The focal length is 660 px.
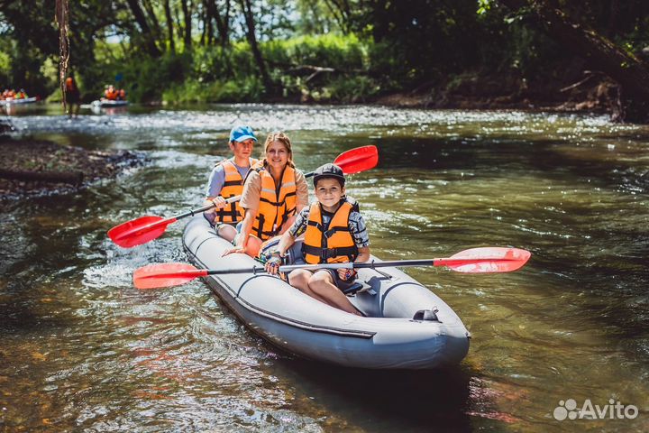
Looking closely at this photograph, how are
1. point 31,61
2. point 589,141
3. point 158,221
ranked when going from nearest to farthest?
point 158,221 → point 589,141 → point 31,61

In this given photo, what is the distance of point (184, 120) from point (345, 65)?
7681 mm

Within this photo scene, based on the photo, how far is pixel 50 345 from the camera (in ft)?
12.0

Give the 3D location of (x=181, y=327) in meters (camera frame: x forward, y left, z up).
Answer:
(3.93, 0.85, -0.66)

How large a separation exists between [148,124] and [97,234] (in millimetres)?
10633

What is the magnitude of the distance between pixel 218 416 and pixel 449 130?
35.6ft

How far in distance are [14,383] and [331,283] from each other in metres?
1.64

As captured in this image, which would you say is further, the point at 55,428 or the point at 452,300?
the point at 452,300

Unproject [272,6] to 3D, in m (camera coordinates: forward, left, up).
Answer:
(33.62, 2.63, 10.64)

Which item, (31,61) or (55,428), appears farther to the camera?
(31,61)

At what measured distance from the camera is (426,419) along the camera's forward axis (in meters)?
2.81

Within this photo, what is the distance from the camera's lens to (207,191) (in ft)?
16.7

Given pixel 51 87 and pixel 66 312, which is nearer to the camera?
pixel 66 312

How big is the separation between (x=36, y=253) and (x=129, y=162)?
4.60 meters

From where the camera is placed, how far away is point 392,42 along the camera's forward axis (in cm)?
2091

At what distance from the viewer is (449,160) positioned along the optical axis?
9.60 meters

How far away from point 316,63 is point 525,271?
65.4 feet

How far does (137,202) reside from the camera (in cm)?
741

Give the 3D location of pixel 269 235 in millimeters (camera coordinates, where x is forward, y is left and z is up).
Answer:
(4484, 369, -131)

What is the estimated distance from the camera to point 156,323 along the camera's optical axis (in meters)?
4.00

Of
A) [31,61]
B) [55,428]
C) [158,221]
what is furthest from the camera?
[31,61]

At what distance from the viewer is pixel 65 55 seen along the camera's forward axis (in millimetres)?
4344

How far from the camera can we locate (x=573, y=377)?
312 cm
